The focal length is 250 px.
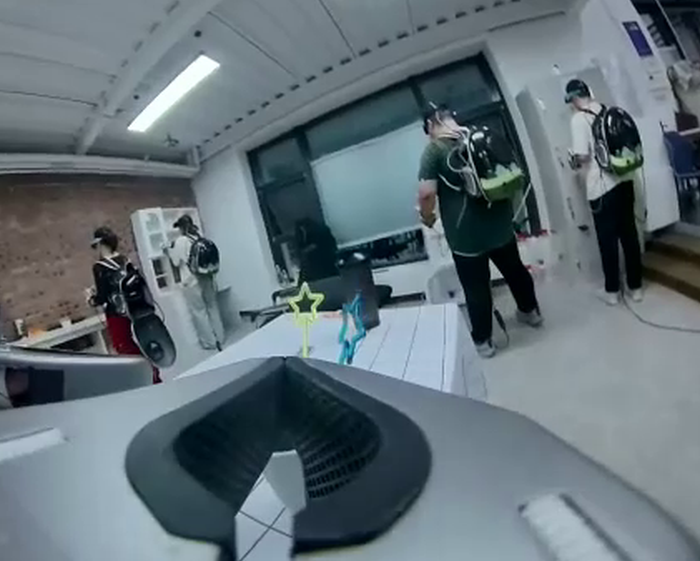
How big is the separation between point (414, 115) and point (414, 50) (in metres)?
0.780

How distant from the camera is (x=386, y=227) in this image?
324.3cm

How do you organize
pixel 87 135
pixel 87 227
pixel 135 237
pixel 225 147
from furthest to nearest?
pixel 225 147
pixel 135 237
pixel 87 227
pixel 87 135

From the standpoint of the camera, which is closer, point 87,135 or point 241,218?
point 87,135

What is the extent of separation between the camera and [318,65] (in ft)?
7.269

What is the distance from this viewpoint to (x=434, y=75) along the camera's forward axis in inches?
98.79

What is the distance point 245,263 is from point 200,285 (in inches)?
39.24

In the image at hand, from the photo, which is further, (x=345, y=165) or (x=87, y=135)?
(x=345, y=165)

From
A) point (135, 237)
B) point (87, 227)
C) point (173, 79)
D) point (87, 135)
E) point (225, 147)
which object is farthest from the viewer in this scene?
point (225, 147)

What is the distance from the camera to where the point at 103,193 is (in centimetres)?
204.2

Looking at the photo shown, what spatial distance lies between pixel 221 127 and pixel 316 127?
139.6 centimetres

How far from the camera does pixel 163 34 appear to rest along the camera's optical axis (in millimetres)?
896

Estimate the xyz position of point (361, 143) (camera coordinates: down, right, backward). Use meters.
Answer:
(-1.745, 0.214, -2.997)

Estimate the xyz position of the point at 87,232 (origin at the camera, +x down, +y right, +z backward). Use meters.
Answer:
(-0.431, -2.996, -1.876)

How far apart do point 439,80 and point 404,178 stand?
1.328m

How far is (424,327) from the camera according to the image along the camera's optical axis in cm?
62.5

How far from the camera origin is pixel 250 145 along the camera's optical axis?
315.0 centimetres

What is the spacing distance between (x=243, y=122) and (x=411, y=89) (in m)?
2.313

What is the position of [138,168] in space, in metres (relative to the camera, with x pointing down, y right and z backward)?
(-1.360, -2.654, -2.251)

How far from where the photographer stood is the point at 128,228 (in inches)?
94.32

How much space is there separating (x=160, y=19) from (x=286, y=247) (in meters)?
3.159

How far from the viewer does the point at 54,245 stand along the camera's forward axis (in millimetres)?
1511

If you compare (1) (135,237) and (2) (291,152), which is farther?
(2) (291,152)
